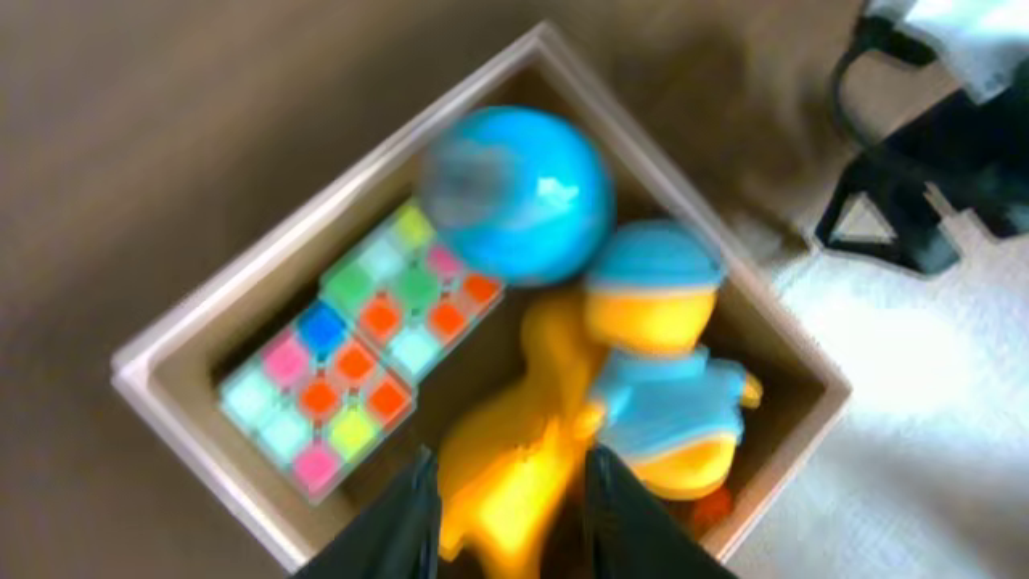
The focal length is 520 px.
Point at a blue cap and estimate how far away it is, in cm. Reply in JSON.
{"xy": [655, 256], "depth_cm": 19.5}
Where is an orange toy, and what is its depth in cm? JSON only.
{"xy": [512, 451], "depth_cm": 21.3}
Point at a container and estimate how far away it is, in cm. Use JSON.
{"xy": [172, 362], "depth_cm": 17.5}
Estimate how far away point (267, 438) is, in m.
0.202
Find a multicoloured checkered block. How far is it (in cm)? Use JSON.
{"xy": [405, 291], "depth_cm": 22.0}
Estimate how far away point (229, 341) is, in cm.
20.9
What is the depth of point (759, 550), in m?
0.295
